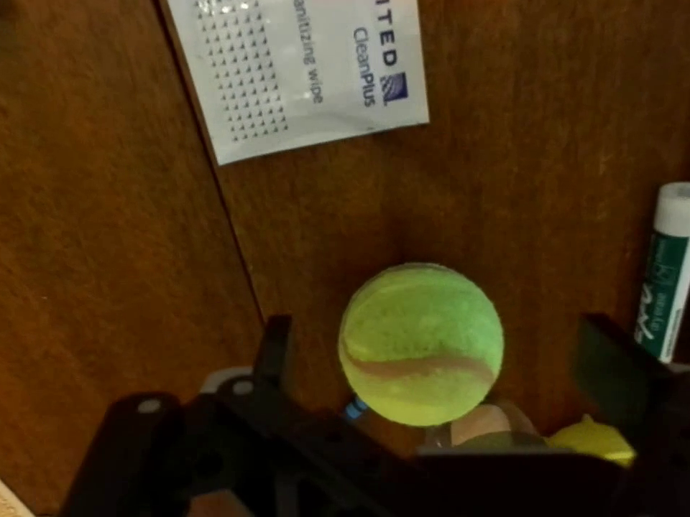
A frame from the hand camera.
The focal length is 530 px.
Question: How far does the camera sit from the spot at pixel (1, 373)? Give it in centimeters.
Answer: Approximately 23.7 cm.

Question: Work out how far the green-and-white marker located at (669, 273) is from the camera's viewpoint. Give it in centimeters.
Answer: Around 22.4 cm.

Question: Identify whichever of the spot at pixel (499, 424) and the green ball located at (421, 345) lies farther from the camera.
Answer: I think the spot at pixel (499, 424).

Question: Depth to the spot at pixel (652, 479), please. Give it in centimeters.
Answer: 7.9 cm.

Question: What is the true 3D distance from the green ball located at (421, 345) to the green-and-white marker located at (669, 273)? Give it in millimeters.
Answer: It comes to 119 mm.

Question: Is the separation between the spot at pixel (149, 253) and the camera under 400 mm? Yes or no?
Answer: Yes

